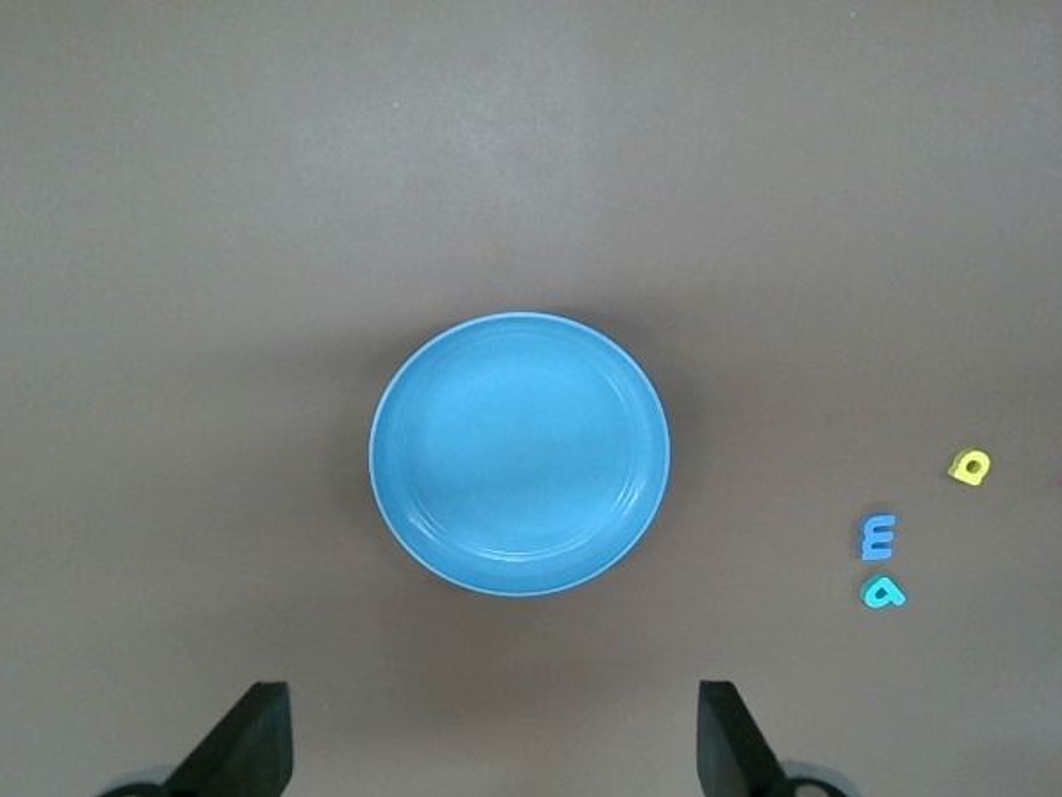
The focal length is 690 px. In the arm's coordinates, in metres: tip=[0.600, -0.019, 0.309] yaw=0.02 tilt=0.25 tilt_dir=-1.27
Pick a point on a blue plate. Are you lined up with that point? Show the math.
Blue plate: pixel (519, 453)
Where the gripper would land: (489, 380)
Offset right in the image ≈ 0.018 m
Offset up in the image ≈ -0.052 m
Image right, in the arm's axes = (cos(yaw), sin(yaw)) = (cos(0.02), sin(0.02)) = (1.000, 0.020)
Image up, in the arm's axes = (-sin(yaw), cos(yaw)) = (-0.020, 1.000)
Move = offset right × image right + offset up × image up = 0.018 × (1.000, 0.020) + (-0.052) × (-0.020, 1.000) = (0.019, -0.052) m
New position = tip + move = (0.600, -0.019) + (0.019, -0.052) = (0.619, -0.071) m
Distance to move = √(0.019² + (-0.052)²) = 0.055 m
Lined up (within 0.02 m)? 0.055 ≥ 0.02, so no
